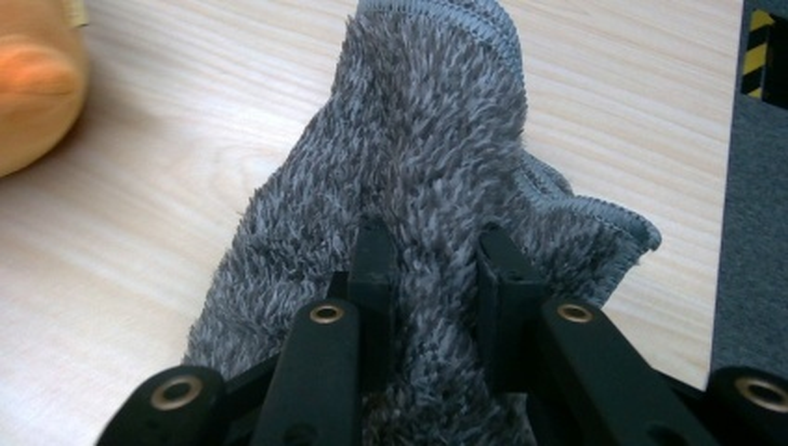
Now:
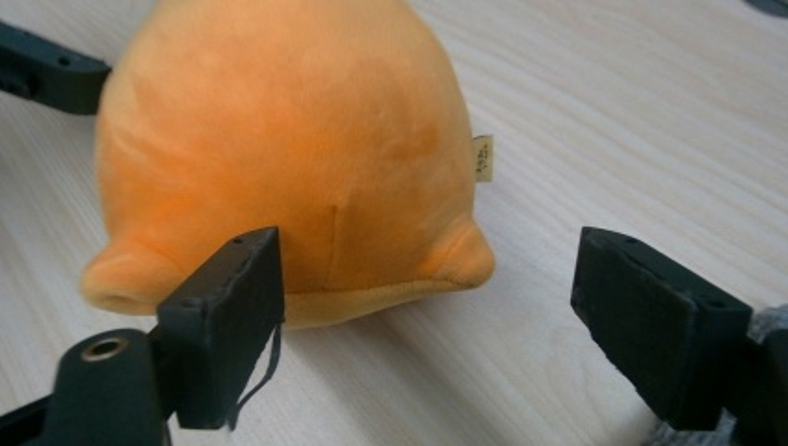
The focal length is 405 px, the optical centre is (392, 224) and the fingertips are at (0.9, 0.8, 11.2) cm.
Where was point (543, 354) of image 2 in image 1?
[208, 173]
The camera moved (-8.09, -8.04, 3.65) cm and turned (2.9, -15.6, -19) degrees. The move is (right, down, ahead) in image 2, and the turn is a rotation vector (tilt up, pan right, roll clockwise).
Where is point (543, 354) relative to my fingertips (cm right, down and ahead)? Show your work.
In image 1: (208, 173)
Lens distortion: small
Corrected for the turn = (208, 173) rotated by (-2.9, 15.6, 19) degrees = (349, 161)
Shift in x = 349 - 543 = -194 px
Pixels from centre = 349 - 392 = -43 px
Depth = (focal length * move right - pixels from centre * move ahead) / shift = (405 * (-8.09) - (-43) * 3.65) / (-194) = (-3276.45 - (-156.95)) / (-194) = -3119.5 / (-194) = 16.1 cm
Right of the camera = (x - centre x) * depth / focal length = (543 - 392) * 16.1 / 405 = 6.0 cm
Down from the camera = (y - centre y) * depth / focal length = (354 - 224) * 16.1 / 405 = 5.2 cm
Offset = (right, down, depth) - fingertips = (6.0, 5.2, 16.1) - (0.9, 0.8, 11.2) = (5.1, 4.4, 4.9) cm
Between the fingers? no
